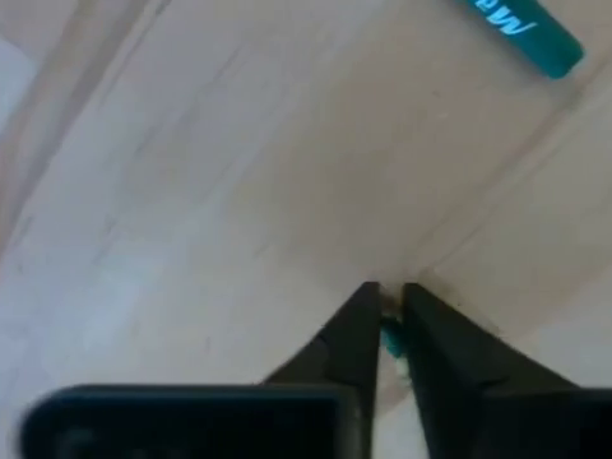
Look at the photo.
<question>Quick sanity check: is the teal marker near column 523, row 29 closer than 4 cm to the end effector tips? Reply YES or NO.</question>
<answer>NO</answer>
